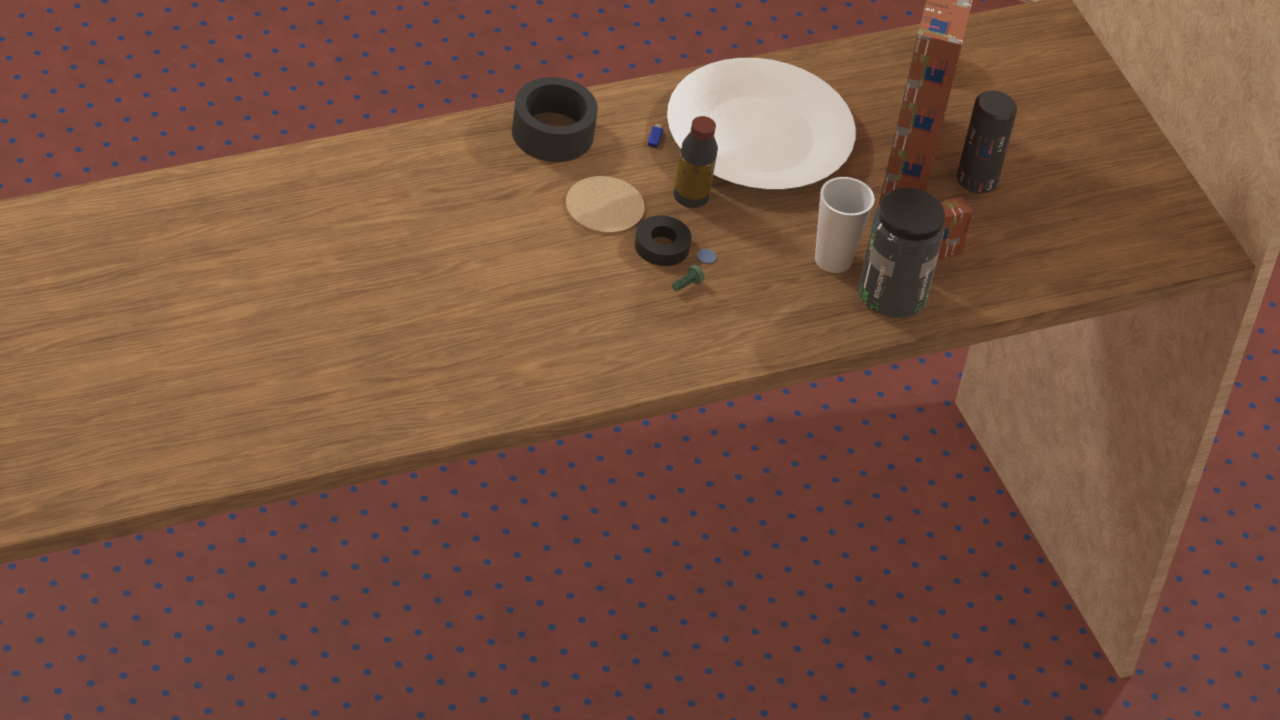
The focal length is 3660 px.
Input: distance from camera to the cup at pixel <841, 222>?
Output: 4.39 metres
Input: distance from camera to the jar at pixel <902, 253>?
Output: 4.33 metres
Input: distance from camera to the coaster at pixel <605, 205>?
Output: 4.49 metres
